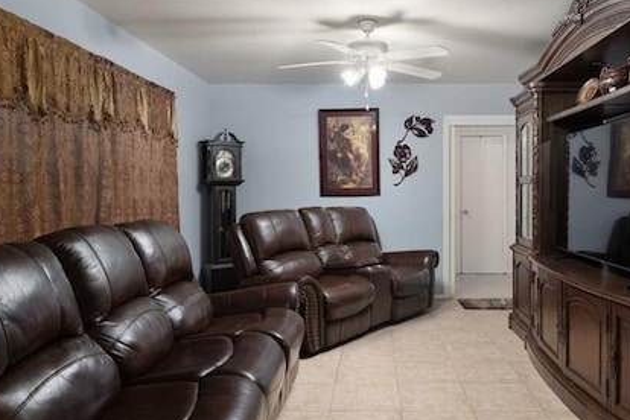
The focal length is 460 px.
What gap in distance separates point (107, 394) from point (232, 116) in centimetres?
385

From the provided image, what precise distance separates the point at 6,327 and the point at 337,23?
8.12 ft

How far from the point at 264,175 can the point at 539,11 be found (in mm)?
3366

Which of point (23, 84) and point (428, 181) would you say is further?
point (428, 181)

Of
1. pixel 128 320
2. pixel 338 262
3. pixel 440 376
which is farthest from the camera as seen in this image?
pixel 338 262

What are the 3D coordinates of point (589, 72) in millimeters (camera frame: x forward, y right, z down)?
(2870, 1845, -924)

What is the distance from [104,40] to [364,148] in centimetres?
282

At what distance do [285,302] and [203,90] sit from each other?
2898mm

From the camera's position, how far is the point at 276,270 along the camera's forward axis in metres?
3.95

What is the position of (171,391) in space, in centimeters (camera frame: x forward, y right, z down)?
(195, -56, 72)

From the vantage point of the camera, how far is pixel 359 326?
3.94 meters

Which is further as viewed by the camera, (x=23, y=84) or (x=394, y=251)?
(x=394, y=251)

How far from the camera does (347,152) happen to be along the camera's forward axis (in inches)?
205

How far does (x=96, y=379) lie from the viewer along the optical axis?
184 centimetres

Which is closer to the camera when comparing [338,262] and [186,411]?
[186,411]

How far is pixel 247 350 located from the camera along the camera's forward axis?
2344 millimetres

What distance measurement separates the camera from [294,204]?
17.5 feet

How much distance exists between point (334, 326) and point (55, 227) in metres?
2.05

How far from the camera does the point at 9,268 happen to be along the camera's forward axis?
1646 mm

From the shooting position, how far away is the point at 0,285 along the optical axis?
1.57 meters

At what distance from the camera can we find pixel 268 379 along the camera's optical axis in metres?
2.14

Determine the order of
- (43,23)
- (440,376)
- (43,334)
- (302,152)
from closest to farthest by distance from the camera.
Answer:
1. (43,334)
2. (43,23)
3. (440,376)
4. (302,152)

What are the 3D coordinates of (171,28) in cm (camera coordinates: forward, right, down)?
(333, -99, -128)
